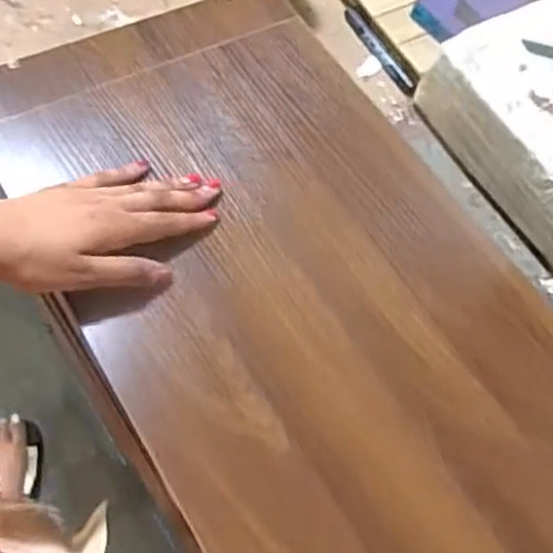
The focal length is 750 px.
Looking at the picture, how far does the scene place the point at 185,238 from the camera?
0.55m

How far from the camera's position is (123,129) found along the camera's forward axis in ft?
1.93

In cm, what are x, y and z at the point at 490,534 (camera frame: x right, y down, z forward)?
(13.6, 16.4, 52.8)

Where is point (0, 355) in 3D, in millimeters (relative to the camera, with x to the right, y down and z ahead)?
(-556, 156, 1497)

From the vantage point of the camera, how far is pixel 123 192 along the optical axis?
540 mm

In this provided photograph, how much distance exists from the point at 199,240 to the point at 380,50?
1.365 feet

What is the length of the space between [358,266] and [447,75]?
0.926 ft

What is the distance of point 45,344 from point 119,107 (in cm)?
100.7

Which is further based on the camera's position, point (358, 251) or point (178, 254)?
point (358, 251)

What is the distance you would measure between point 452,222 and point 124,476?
102.6 centimetres

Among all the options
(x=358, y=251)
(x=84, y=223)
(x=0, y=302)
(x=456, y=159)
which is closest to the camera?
(x=84, y=223)

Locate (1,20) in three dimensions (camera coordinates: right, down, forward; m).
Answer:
(-0.299, -0.277, 0.770)

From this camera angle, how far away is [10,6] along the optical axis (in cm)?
78.2

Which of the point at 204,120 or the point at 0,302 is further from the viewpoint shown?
the point at 0,302

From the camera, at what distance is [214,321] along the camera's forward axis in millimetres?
539

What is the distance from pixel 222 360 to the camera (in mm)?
522

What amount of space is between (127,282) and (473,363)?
0.858 feet

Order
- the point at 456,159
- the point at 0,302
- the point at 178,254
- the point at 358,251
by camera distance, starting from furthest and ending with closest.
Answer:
1. the point at 0,302
2. the point at 456,159
3. the point at 358,251
4. the point at 178,254

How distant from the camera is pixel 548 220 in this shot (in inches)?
28.67

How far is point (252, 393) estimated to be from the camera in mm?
515

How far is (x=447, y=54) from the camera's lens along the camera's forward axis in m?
0.75

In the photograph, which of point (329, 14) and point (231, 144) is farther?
point (329, 14)

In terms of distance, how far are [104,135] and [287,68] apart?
0.18m
